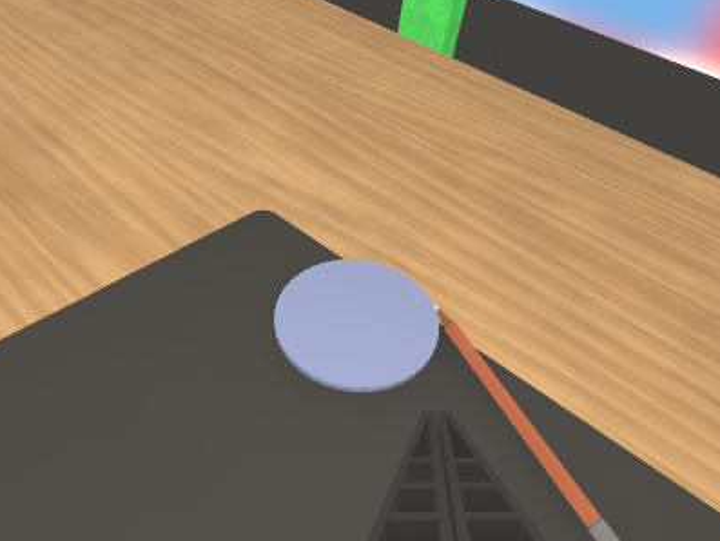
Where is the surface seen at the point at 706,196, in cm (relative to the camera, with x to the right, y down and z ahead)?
(33.8, -7.2, 41.9)

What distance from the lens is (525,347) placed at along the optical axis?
0.854 ft

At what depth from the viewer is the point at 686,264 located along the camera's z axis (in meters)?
0.338

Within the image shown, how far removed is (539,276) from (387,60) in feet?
1.194

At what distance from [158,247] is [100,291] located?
0.138 ft

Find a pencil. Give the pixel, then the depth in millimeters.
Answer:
(535,443), 208 millimeters

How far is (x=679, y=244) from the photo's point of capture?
0.356 m

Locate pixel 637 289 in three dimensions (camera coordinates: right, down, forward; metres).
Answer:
(0.198, 0.014, 0.309)

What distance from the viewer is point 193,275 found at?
271 millimetres

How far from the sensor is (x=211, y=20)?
1.835 feet

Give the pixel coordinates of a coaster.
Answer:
(356, 325)

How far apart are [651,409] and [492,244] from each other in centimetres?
14.5

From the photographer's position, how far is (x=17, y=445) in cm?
19.5

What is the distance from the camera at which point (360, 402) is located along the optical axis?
0.733 feet

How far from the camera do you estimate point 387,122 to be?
17.25 inches
